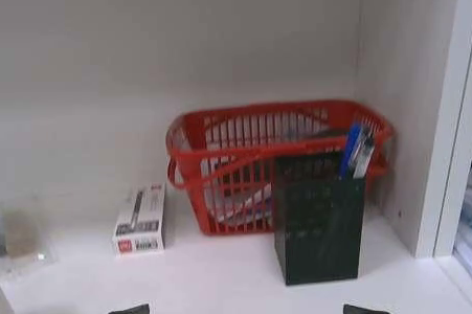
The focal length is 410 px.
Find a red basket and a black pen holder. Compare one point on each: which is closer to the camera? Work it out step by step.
Red basket: at (222, 150), depth: about 42.0 cm
Black pen holder: at (317, 205), depth: about 36.1 cm
Compare the depths: 36.1 < 42.0
Closer to the camera: black pen holder
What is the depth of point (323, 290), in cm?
39.4
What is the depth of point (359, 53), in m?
0.54
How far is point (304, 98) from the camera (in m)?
0.58
